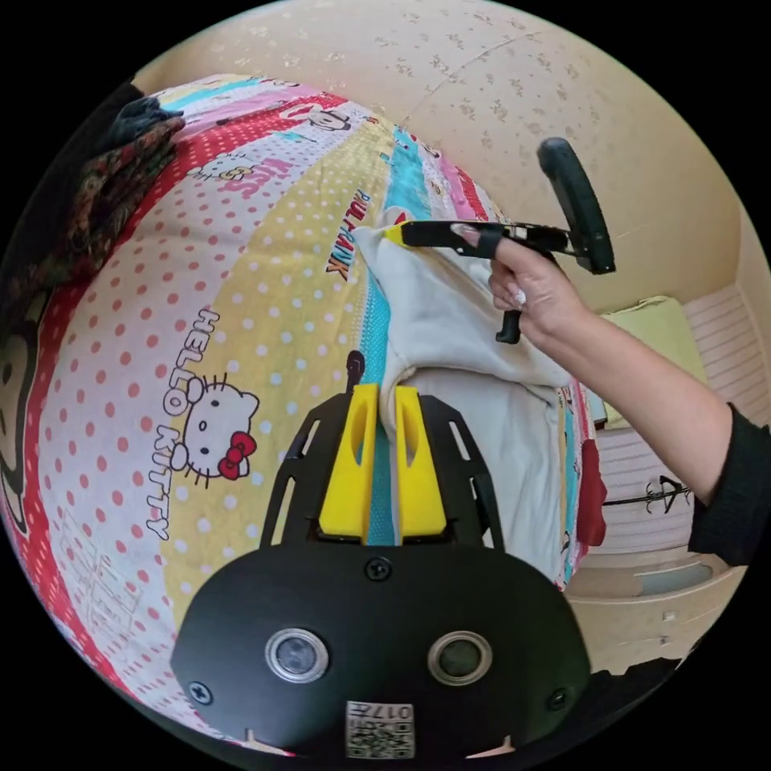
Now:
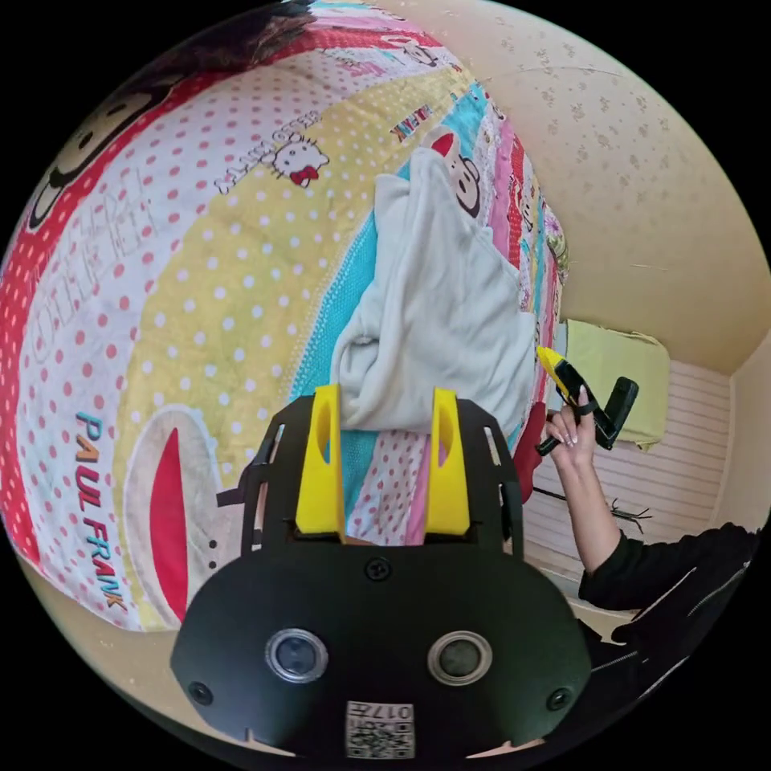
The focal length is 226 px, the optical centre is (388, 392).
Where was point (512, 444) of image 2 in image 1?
[574, 501]
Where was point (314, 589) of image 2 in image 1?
on the gripper
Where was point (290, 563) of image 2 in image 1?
on the gripper
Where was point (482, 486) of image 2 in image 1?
on the gripper
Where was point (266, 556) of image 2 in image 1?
on the gripper
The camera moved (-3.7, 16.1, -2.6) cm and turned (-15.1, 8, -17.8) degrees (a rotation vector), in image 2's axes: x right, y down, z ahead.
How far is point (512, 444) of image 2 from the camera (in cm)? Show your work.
Same point in image 1: (574, 501)
Lens distortion: too large to triangulate
Depth ≈ 71.7 cm
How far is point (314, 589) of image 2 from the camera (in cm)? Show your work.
Same point in image 1: it moves with the camera, so can't triangulate
Depth ≈ 4.0 cm
